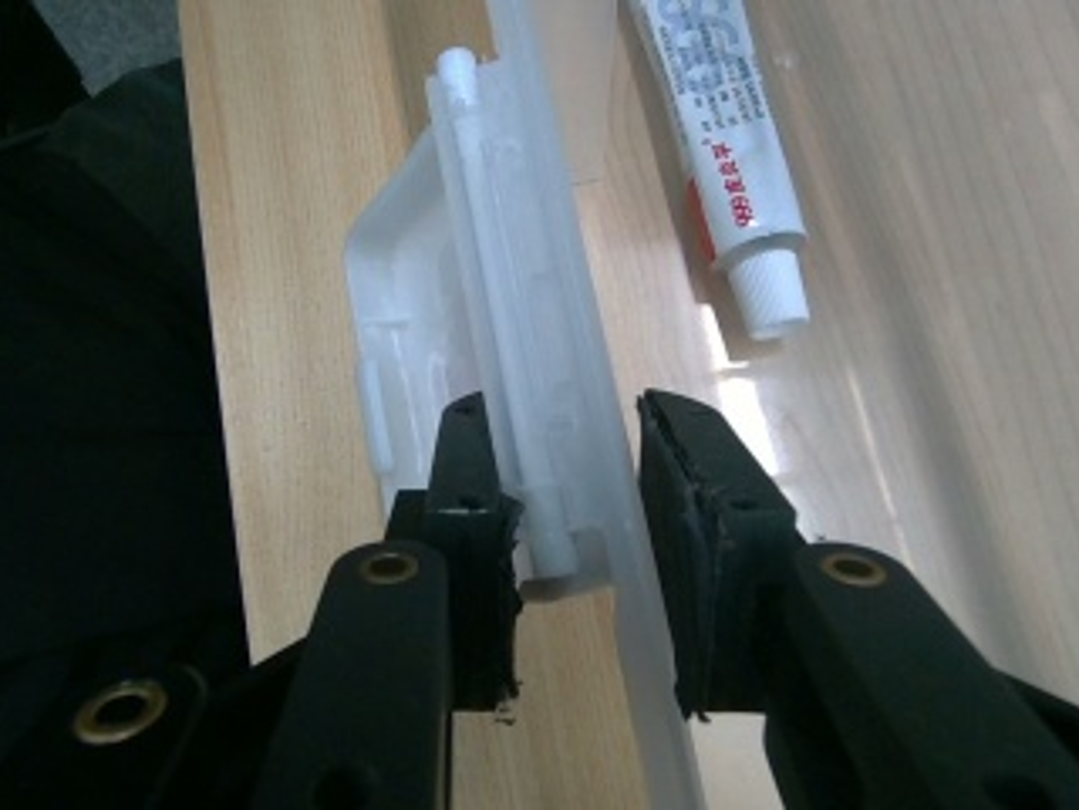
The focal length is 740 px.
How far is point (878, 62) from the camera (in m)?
0.19
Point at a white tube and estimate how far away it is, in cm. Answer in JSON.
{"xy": [699, 42], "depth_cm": 17.3}
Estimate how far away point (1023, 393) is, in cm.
16.8
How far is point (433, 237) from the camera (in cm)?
12.7
